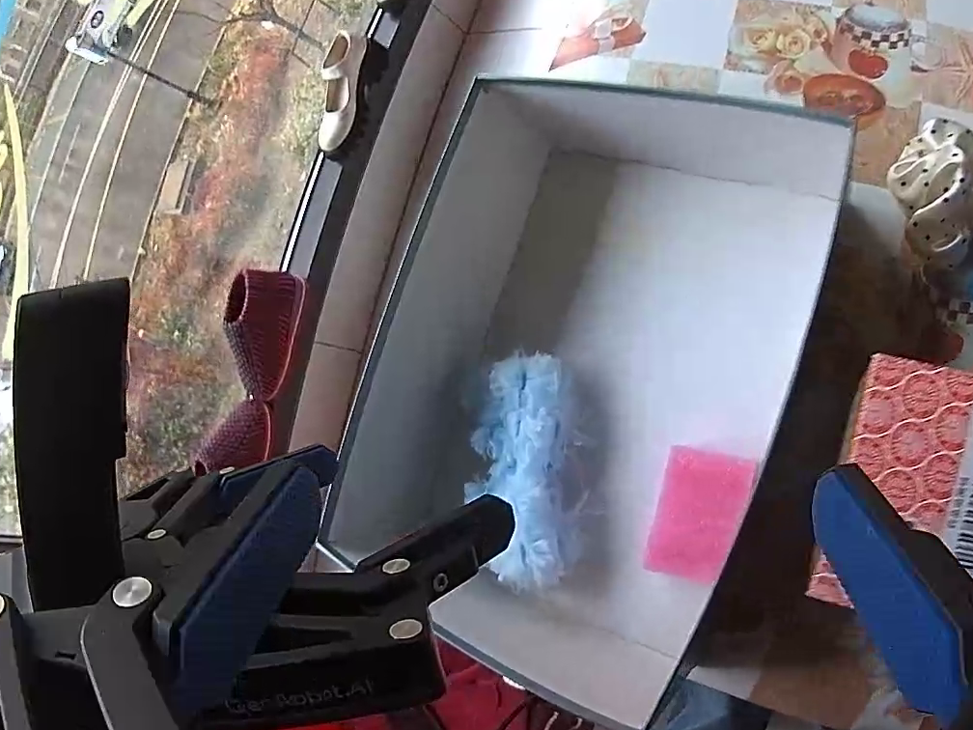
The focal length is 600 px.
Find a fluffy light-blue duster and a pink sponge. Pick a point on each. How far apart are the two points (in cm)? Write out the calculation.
Fluffy light-blue duster: pixel (533, 456), depth ≈ 31.0 cm
Pink sponge: pixel (698, 508), depth ≈ 28.6 cm
Offset in the image plane ≈ 8.8 cm
Depth offset = 31.0 − 28.6 = 2.4 cm
Distance = √(offset in the image plane² + depth offset²) = √(8.8² + 2.4²) = 9.1 cm
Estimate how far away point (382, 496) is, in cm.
32.8
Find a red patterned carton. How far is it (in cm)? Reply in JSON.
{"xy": [961, 474], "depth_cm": 13.8}
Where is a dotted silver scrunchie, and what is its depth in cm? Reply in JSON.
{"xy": [957, 189], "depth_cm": 23.2}
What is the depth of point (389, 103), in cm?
108.6
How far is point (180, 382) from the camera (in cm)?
116.3
